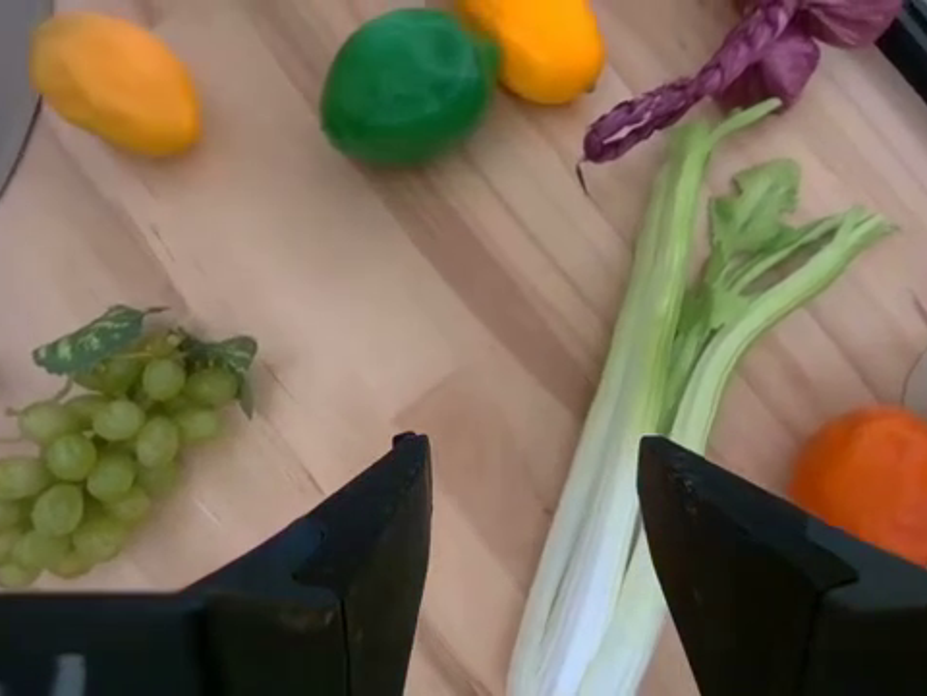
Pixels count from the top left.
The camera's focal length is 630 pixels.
The forward offset of the celery @ (682, 368) from the gripper's fingertips along the tool axis is 17.5 cm.
The side-to-side move that centers the gripper on the celery @ (682, 368) is 8.3 cm to the right.
